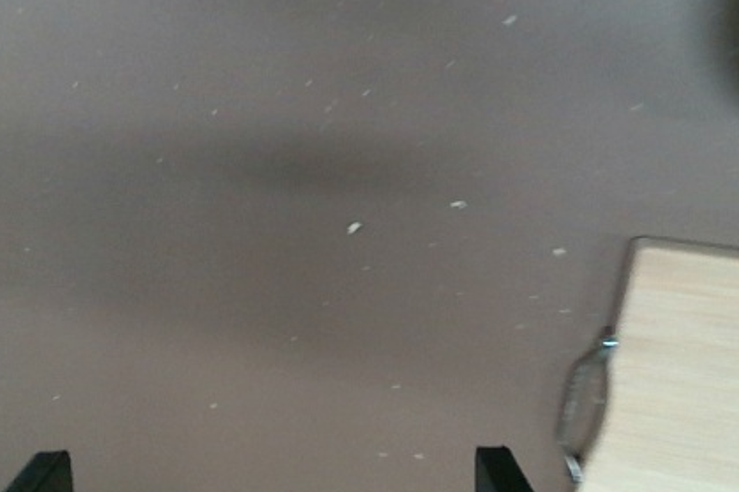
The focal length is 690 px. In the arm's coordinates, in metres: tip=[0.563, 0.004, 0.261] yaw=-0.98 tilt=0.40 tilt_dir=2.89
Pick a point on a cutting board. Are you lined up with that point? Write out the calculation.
Cutting board: pixel (738, 454)
Spot straight below the gripper: (431, 153)
Offset right in the image ≈ 0.189 m
Offset up in the image ≈ -0.167 m
Image right, in the arm's axes = (cos(yaw), sin(yaw)) = (cos(-0.98), sin(-0.98)) = (0.557, -0.830)
Image up, in the arm's axes = (-sin(yaw), cos(yaw)) = (0.830, 0.557)
Move = offset right × image right + offset up × image up = 0.189 × (0.557, -0.830) + (-0.167) × (0.830, 0.557) = (-0.033, -0.250) m
Target = tip + move = (0.563, 0.004) + (-0.033, -0.250) = (0.530, -0.246) m
Length of the move = √((-0.033)² + (-0.250)²) = 0.252 m
Lined up (within 0.02 m)? 0.252 ≥ 0.02, so no
